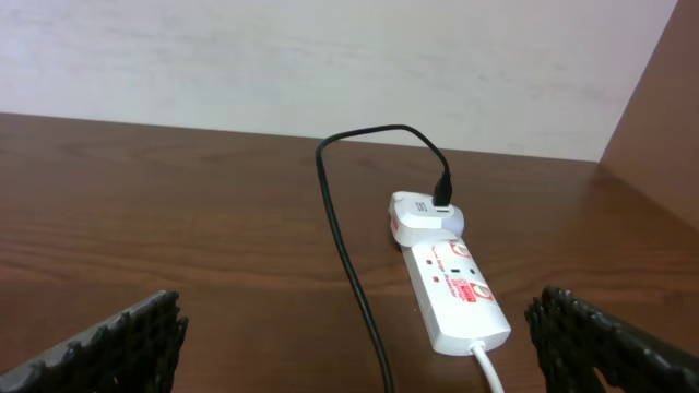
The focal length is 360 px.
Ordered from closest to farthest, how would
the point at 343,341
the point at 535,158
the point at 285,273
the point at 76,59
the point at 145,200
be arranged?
the point at 343,341 < the point at 285,273 < the point at 145,200 < the point at 76,59 < the point at 535,158

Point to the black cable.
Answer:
(350, 262)

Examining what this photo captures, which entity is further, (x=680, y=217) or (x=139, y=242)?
(x=680, y=217)

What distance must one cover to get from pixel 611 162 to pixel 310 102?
1.868ft

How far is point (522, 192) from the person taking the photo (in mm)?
516

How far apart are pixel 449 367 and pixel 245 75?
492 mm

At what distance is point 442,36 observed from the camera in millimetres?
547

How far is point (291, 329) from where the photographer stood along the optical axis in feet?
0.92

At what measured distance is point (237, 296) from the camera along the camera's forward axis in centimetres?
30.3

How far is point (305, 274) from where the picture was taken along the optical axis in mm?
332

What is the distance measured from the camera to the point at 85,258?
1.059ft

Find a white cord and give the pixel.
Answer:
(490, 370)

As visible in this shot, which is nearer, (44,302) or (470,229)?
(44,302)

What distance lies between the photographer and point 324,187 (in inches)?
18.33

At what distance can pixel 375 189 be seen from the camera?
0.48m

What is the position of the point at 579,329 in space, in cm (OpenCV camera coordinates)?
(5.0, 2.9, 7.5)

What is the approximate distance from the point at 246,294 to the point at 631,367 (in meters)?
0.29

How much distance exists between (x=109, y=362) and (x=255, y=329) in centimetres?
22.0

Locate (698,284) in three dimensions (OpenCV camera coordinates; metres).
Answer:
(0.384, 0.098, 0.384)
